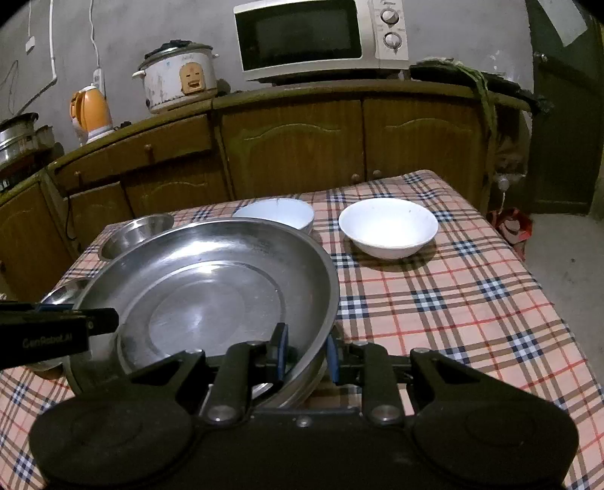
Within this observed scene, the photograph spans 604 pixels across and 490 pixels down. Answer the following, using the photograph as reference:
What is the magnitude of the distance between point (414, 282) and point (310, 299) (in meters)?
0.238

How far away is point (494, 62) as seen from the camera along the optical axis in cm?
72.6

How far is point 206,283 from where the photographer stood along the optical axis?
0.225m

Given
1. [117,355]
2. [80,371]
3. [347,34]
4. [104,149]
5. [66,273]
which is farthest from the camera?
[104,149]

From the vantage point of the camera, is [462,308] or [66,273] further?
[66,273]

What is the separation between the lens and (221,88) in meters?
1.008

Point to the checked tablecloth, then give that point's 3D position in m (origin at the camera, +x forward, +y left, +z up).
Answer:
[453, 301], at (0.326, -0.194, -0.049)

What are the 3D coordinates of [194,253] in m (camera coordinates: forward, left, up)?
(0.246, 0.100, 0.009)

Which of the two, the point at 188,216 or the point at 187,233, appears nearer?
the point at 187,233

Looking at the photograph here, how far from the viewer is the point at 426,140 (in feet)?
2.156

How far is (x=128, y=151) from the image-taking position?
2.281 feet

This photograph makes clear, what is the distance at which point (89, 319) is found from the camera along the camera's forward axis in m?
0.138

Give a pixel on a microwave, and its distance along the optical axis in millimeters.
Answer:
[321,38], 577 millimeters

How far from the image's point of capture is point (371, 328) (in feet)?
1.037

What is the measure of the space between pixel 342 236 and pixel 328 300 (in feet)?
1.092

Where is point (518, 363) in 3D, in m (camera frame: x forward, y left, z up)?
(0.230, -0.239, -0.111)

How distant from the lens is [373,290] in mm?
369

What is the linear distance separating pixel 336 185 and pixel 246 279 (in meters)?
0.599

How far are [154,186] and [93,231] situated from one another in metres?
0.395
